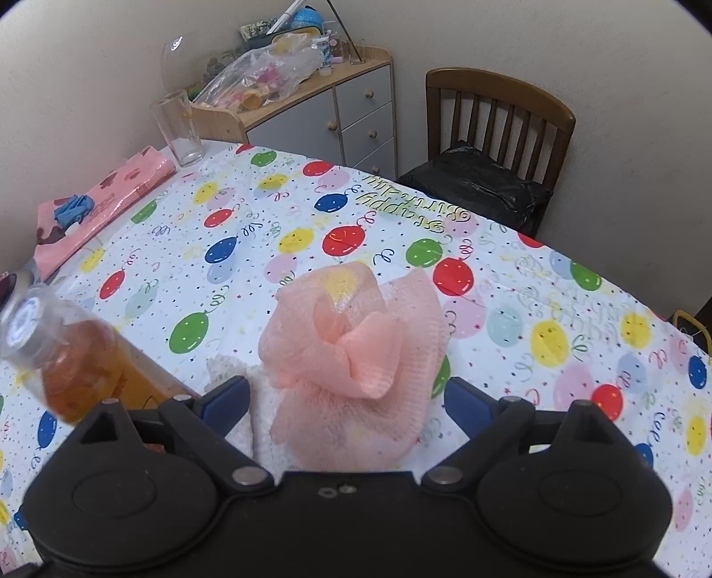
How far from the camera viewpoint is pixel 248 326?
312mm

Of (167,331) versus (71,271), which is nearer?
(167,331)

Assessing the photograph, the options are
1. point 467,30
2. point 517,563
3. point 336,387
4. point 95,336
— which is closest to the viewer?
point 517,563

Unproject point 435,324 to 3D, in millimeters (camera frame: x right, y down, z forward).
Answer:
(54, 13, 202)

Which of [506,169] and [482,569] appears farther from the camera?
[506,169]

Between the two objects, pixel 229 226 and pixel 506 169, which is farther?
pixel 506 169

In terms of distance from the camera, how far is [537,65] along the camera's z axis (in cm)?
59.6

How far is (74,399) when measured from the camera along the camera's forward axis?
0.381 ft

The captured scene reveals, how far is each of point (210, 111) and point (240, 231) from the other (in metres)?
0.37

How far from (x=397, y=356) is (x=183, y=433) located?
0.451 feet

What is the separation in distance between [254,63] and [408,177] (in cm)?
51.0

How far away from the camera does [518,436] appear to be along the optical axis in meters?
0.07

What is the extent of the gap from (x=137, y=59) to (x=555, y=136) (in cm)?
107.6

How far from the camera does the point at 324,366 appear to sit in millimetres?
179

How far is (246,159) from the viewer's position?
517 mm

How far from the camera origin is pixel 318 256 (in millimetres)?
356

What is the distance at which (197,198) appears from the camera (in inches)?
18.35

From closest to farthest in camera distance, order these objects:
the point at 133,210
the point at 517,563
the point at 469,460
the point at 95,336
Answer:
the point at 517,563, the point at 469,460, the point at 95,336, the point at 133,210

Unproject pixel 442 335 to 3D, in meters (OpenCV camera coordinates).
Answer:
(0.058, 0.020, 0.204)

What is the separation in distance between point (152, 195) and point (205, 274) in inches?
11.08

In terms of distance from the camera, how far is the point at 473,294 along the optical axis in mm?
304

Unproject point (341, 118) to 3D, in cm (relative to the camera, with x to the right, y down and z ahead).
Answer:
(-2.3, -49.3, 78.5)

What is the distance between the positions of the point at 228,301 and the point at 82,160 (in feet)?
2.16
